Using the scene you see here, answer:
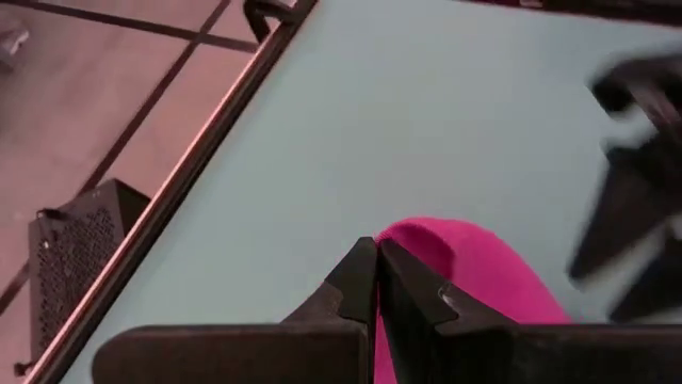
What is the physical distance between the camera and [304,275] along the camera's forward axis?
1.157ft

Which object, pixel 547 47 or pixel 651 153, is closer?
pixel 651 153

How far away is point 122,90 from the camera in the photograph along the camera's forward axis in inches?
69.77

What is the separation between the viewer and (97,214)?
79.2 cm

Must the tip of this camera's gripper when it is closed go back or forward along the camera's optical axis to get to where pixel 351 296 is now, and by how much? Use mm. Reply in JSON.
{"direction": "back", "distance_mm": 42}

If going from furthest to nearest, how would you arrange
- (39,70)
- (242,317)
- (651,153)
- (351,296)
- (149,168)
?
(39,70), (149,168), (242,317), (651,153), (351,296)

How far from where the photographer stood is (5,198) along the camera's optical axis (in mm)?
1618

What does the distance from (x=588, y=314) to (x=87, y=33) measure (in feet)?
8.995

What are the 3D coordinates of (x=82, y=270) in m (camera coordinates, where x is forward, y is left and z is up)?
(0.713, 0.546, -0.157)

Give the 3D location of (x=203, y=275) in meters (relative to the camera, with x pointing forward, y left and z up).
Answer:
(0.371, 0.152, -0.087)

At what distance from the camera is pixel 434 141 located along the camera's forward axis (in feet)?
1.294

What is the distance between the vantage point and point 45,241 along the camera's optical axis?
74.0 centimetres

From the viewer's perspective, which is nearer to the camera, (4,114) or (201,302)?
(201,302)

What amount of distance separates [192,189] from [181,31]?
1.810 meters

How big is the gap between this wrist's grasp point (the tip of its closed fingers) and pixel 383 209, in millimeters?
262

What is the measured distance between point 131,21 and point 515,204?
2.389m

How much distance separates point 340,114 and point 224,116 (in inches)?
6.13

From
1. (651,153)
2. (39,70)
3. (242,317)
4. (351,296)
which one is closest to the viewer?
(351,296)

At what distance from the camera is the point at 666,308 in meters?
0.170

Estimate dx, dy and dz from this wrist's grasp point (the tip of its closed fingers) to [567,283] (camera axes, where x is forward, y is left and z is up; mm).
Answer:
(195, -189, -59)

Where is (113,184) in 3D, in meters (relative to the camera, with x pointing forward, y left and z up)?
(0.824, 0.555, 0.027)

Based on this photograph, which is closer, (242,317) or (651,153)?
(651,153)

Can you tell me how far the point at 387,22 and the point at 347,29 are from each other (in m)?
0.057

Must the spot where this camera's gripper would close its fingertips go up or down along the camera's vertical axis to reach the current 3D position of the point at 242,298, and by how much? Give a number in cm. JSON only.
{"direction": "down", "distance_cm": 8.6}

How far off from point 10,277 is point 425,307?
6.498 feet

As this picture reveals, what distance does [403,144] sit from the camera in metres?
0.400

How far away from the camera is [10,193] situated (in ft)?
5.338
